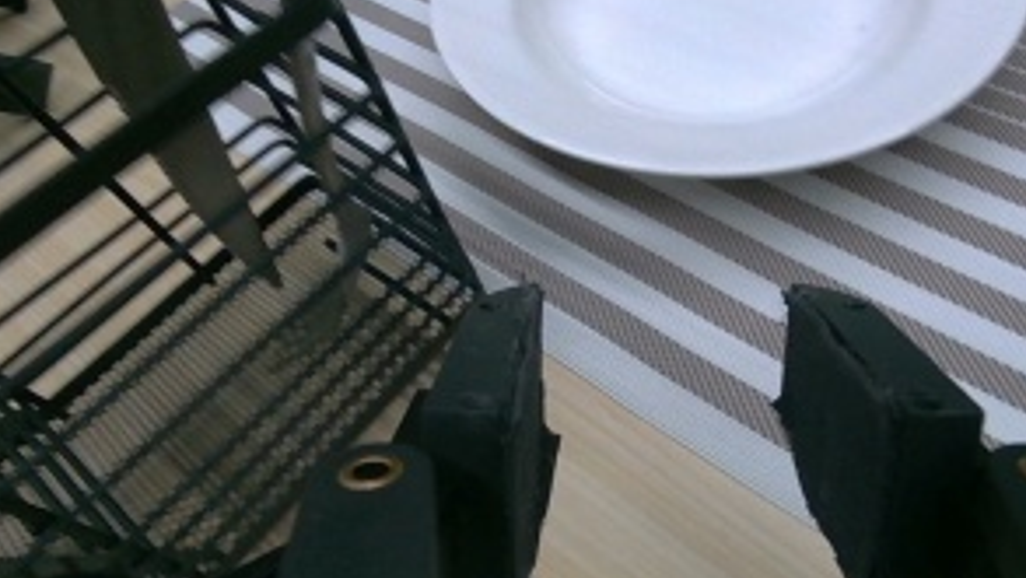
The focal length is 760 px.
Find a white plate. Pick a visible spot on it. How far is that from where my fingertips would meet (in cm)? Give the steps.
Where the fingertips would meet: pixel (656, 351), depth ≈ 11.2 cm
White plate: pixel (705, 22), depth ≈ 29.4 cm
Ahead = object depth - fingertip depth = 29.4 - 11.2 = 18.2 cm
Right of the fingertips ≈ 3.4 cm
Down from the fingertips ≈ -11.4 cm
Distance = √(ahead² + right² + down²) = √(18.2² + 3.4² + (-11.4)²) = 21.7 cm
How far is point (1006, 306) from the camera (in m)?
0.223
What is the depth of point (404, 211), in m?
0.194
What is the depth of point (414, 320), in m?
0.229
